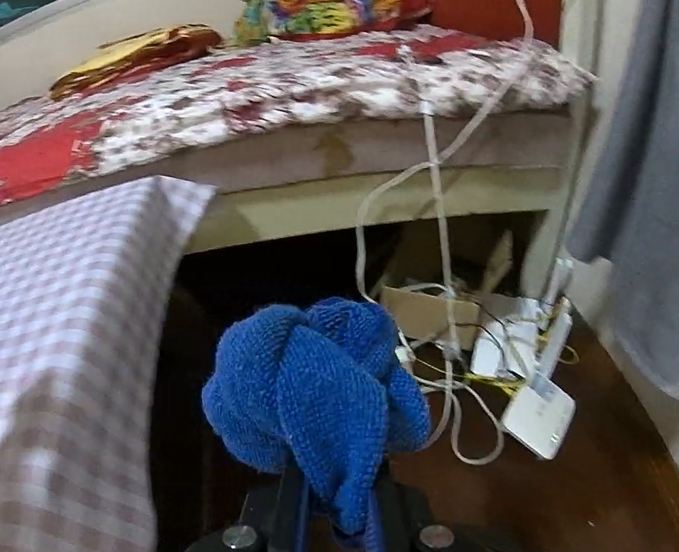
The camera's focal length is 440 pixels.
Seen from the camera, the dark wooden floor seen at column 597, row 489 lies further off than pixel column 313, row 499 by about 48 centimetres.
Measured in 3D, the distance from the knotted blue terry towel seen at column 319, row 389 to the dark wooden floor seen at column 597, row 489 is 72 centimetres.
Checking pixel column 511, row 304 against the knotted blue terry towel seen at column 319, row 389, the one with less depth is the knotted blue terry towel seen at column 319, row 389.
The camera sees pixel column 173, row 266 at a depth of 53 centimetres.
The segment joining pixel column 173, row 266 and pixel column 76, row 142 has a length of 29 centimetres.
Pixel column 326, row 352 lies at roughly 10 centimetres from the camera.
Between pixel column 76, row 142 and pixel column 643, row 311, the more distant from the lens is pixel column 76, row 142.
